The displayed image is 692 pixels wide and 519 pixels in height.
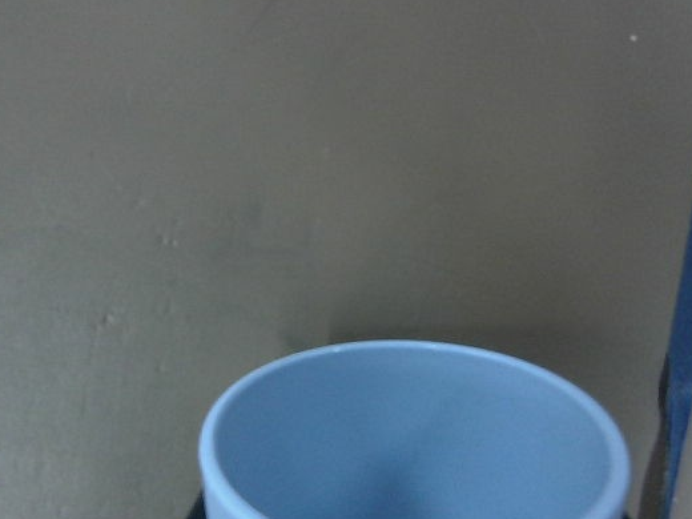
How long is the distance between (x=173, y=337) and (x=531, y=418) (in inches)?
3.68

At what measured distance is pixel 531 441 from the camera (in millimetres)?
148

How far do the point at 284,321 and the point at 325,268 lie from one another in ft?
0.059

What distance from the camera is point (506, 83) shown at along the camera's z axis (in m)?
0.166

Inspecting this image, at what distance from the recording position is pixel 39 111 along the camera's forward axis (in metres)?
0.158

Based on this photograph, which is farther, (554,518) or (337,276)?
(337,276)

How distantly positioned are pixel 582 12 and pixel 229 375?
13.5 centimetres

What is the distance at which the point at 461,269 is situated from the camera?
0.167 m

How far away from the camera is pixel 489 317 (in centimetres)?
16.8

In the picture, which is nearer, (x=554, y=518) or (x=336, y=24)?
(x=554, y=518)

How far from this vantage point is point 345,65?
0.533ft

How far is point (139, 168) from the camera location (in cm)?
16.0

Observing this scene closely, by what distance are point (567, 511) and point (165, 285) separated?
0.112 meters

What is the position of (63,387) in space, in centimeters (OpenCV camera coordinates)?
(-7.4, 3.4, 16.1)

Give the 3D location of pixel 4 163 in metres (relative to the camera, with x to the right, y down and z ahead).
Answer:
(-0.087, -0.025, 0.158)

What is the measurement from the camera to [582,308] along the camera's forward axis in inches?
6.69

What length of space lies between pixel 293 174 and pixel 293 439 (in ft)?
0.221

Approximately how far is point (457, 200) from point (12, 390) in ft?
0.418

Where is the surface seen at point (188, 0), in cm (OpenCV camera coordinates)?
(-4.0, -6.6, 15.9)

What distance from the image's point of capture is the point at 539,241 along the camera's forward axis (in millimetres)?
168
